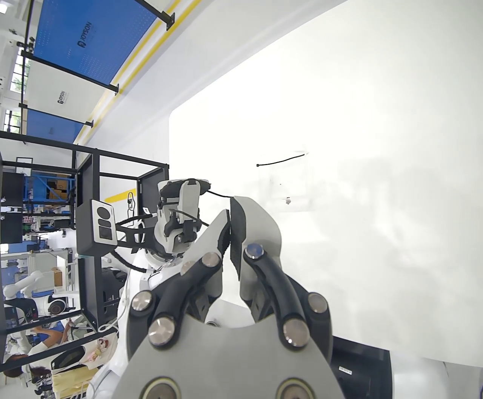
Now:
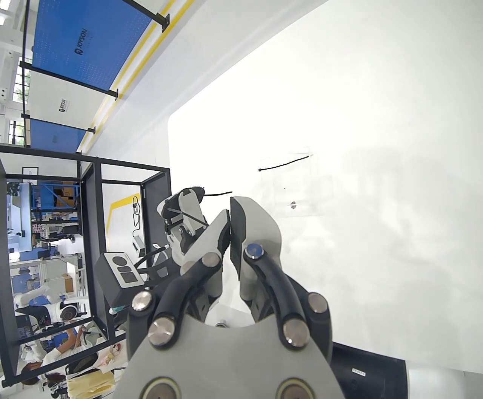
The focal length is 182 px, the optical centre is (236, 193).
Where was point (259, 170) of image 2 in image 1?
[256, 165]
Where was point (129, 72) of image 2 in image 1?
[130, 68]
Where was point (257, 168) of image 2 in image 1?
[254, 164]
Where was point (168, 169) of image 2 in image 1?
[166, 165]
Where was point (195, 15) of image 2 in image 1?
[200, 16]
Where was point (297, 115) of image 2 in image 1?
[295, 116]
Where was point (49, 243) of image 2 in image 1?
[39, 236]
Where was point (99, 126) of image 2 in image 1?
[97, 120]
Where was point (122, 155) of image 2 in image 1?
[120, 149]
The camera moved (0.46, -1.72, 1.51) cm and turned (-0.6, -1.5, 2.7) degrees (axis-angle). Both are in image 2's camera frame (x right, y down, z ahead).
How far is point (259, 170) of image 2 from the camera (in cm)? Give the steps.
Match in image 1: (256, 165)
Lens distortion: small
With the camera's turn undone = (256, 165) rotated by (0.6, 1.5, -2.7) degrees = (259, 162)
Shift in y = 162 - 170 = -8 px, too small to triangulate
Estimated depth: about 39.9 cm
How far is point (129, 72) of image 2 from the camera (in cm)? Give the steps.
Match in image 1: (130, 68)
Lens distortion: too large to triangulate
Estimated depth: about 245.0 cm
